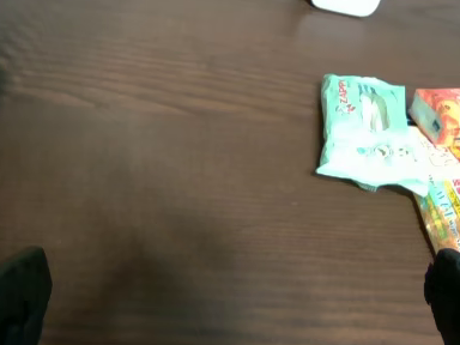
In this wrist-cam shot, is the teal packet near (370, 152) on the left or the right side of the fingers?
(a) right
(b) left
a
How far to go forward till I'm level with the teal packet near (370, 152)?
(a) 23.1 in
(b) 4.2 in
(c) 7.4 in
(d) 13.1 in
c
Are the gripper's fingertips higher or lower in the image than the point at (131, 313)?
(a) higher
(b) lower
a
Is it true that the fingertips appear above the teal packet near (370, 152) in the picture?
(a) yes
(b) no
b
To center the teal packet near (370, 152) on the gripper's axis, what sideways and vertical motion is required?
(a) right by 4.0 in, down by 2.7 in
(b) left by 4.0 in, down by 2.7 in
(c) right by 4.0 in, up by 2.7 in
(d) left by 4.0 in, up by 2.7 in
a
